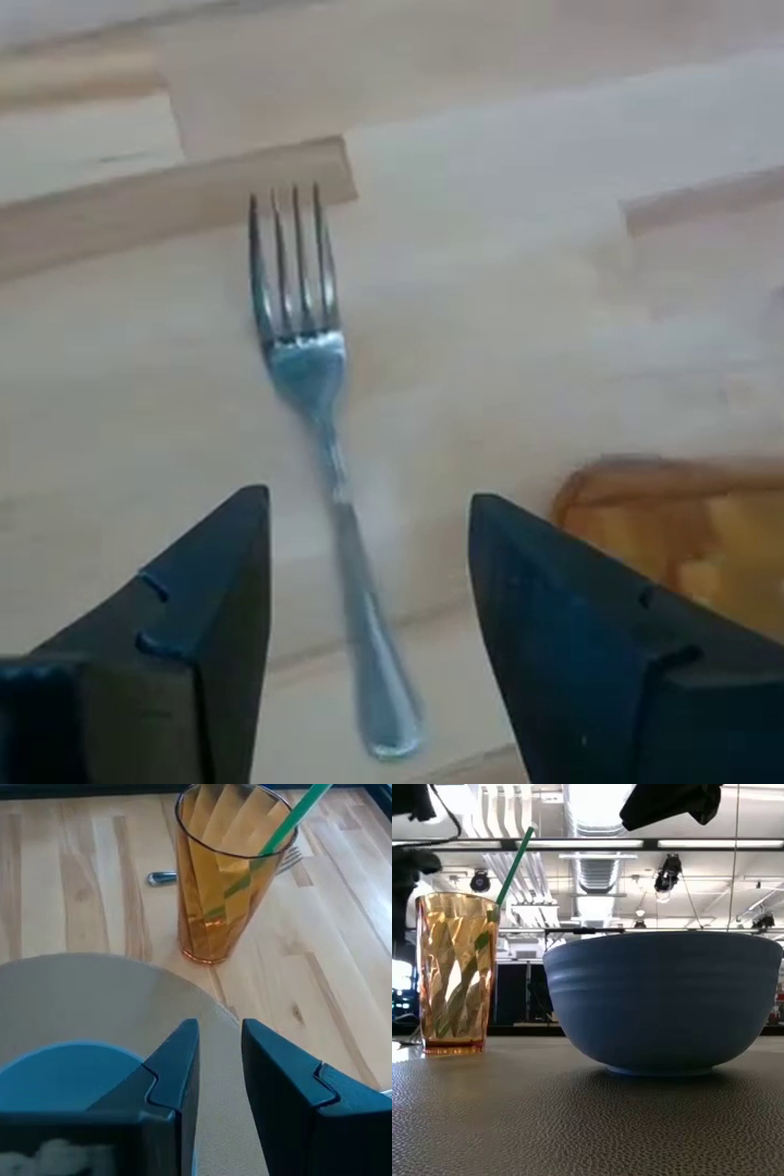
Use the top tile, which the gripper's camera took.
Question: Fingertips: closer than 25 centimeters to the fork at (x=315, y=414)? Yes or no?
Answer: Yes

